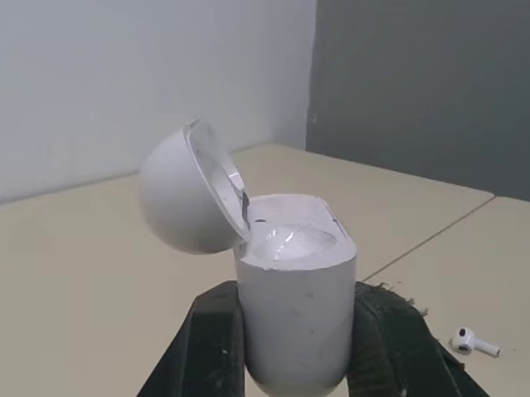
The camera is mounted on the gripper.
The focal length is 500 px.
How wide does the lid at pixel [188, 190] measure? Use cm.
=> approx. 1.8cm
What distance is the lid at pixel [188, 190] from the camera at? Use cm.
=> approx. 7.5cm
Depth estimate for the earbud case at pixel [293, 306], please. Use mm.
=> approx. 77mm
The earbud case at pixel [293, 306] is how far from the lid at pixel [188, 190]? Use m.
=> approx. 0.024m
